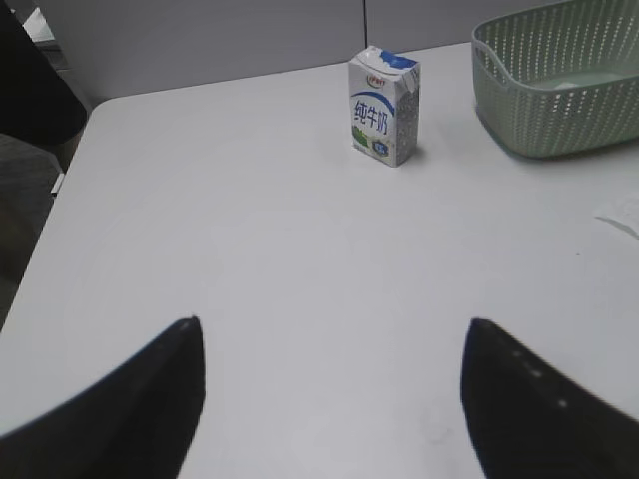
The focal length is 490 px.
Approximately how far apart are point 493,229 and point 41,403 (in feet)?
1.342

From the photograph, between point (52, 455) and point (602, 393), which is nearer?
point (52, 455)

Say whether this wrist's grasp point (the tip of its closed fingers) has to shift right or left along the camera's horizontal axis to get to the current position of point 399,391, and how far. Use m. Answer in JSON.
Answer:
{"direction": "right", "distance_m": 0.056}

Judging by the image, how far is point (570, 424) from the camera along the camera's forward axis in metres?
0.074

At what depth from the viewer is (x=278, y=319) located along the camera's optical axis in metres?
0.418

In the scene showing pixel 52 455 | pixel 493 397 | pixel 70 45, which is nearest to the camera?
pixel 52 455

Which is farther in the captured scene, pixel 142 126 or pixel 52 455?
pixel 142 126

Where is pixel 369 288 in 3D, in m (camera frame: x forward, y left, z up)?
(0.428, -0.044, -0.058)

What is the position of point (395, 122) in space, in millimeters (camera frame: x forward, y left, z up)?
(485, -75, 99)

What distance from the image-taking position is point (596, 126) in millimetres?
468

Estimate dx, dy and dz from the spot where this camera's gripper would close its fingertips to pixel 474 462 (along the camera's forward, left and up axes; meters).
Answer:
(0.200, -0.098, -0.123)

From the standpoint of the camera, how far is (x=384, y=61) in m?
0.470

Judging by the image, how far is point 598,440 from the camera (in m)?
0.070

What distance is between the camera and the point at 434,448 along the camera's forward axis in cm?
32.9

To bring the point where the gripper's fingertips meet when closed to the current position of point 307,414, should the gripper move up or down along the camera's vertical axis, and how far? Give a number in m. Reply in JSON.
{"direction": "down", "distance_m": 0.107}

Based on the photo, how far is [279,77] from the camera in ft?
2.296

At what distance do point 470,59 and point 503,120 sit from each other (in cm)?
20.8

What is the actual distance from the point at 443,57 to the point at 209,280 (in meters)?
0.453

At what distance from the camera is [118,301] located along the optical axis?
0.454m

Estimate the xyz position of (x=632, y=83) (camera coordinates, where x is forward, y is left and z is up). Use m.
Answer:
(0.434, -0.274, 0.122)

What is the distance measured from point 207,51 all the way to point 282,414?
19.89 inches

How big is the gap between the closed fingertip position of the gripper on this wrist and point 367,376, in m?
0.267

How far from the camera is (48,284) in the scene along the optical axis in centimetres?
48.0

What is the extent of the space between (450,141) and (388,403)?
12.35 inches

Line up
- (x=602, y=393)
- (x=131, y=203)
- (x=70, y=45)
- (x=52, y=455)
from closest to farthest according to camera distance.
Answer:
(x=52, y=455) < (x=602, y=393) < (x=131, y=203) < (x=70, y=45)

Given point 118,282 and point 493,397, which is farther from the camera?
point 118,282

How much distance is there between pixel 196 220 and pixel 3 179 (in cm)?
163.1
